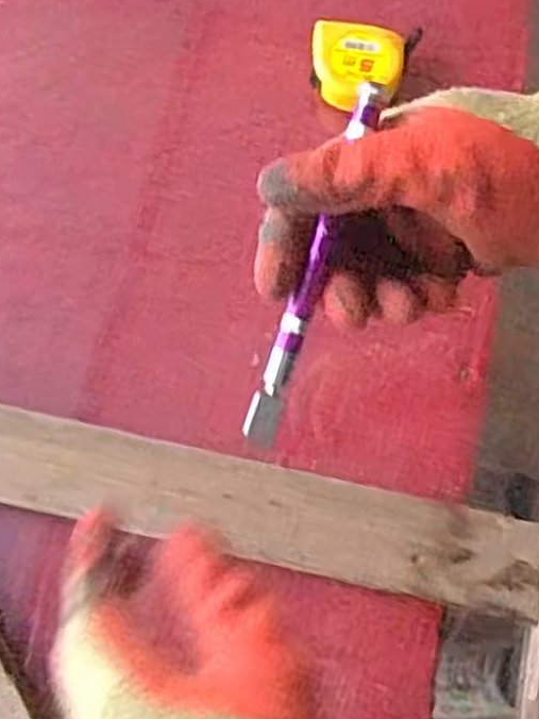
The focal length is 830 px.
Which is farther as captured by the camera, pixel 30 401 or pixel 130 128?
pixel 130 128

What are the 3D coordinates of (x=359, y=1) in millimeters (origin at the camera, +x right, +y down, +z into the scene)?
(76, -303, 679)

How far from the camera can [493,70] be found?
2.209 feet

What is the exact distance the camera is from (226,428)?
571mm

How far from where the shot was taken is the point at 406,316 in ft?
1.210

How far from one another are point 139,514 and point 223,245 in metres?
0.202

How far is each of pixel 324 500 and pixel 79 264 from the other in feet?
0.810

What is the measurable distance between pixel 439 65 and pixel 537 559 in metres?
0.404

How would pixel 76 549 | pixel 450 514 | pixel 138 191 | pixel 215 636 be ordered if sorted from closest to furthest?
pixel 215 636
pixel 76 549
pixel 450 514
pixel 138 191

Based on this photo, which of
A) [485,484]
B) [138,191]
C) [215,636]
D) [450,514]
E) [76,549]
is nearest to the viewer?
[215,636]

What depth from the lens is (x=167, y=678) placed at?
339mm

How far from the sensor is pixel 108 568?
0.387m

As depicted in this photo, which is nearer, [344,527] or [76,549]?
[76,549]

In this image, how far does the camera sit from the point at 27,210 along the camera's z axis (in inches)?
24.80

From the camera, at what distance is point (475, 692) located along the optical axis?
124.0cm

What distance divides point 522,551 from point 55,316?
1.164 feet

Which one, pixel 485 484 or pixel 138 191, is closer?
pixel 138 191

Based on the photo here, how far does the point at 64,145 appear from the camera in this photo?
643mm

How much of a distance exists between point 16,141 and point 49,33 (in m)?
0.101

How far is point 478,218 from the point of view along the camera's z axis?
0.348 metres

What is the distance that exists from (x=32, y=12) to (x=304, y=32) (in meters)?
0.226

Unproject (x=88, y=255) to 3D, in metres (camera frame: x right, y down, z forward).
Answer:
(-0.133, -0.077, 0.616)

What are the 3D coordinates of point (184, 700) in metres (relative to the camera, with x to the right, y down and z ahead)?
(-0.032, 0.128, 0.331)
